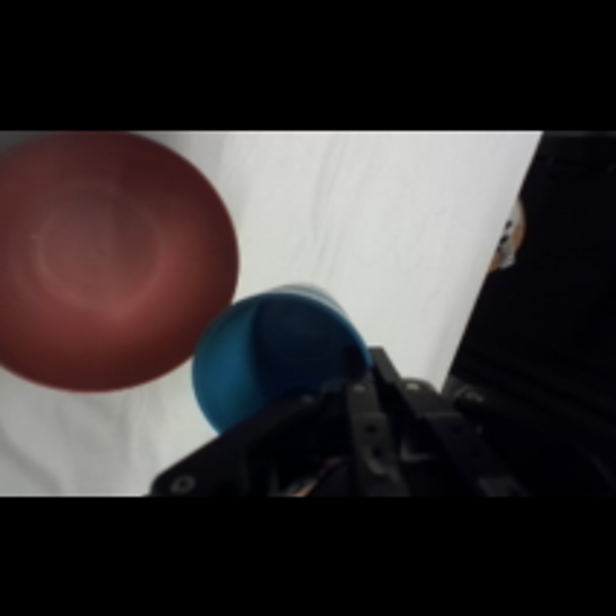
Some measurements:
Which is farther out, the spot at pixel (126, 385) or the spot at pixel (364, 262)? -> It would be the spot at pixel (364, 262).
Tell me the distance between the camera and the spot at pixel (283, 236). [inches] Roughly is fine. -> Close to 15 inches.
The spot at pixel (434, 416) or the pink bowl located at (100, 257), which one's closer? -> The spot at pixel (434, 416) is closer to the camera.
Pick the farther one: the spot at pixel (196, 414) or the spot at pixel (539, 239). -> The spot at pixel (539, 239), it's more distant.
